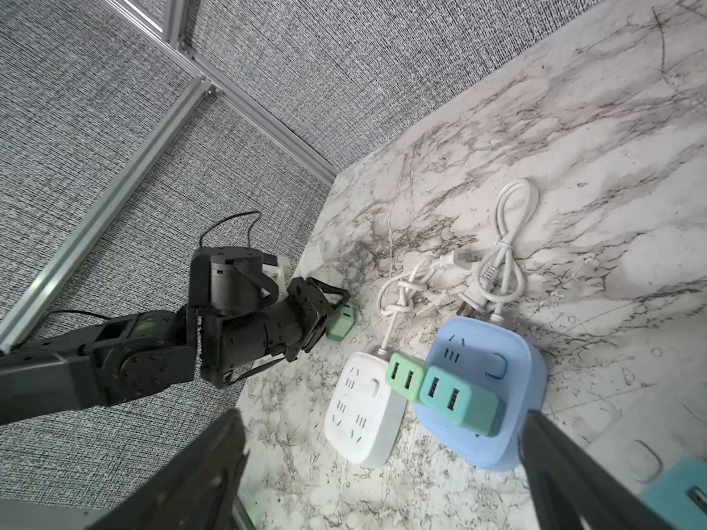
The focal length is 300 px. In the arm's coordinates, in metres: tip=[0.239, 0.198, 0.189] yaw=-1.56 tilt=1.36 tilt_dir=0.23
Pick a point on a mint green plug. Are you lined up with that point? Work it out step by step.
Mint green plug: pixel (464, 402)
Going straight down, the gripper lands at: (600, 508)
Gap right in the image ~ -0.034 m
Gap up in the image ~ 0.046 m
Image right, in the arm's axes = (cos(yaw), sin(yaw)) = (cos(-1.56), sin(-1.56)) = (0.011, -1.000)
Image up, in the arm's axes = (-sin(yaw), cos(yaw)) = (1.000, 0.011)
Move = gap right * image right + gap up * image up = -0.034 * (0.011, -1.000) + 0.046 * (1.000, 0.011) = (0.046, 0.035) m
Goal = tip + move = (0.239, 0.198) + (0.046, 0.035) = (0.285, 0.233) m
Distance to move = sqrt(0.046**2 + 0.035**2) = 0.058 m
Lined up (within 0.02 m)? 0.058 >= 0.02, so no
